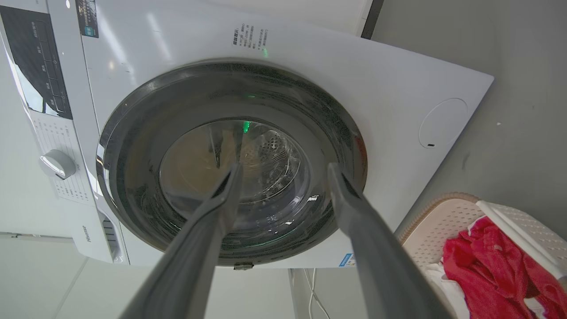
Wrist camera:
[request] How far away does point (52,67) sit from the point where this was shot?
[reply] around 33.5 centimeters
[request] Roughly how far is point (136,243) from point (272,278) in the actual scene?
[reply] around 118.8 centimeters
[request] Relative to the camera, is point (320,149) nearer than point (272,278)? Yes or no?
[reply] yes
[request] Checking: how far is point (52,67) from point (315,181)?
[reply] around 49.6 centimeters
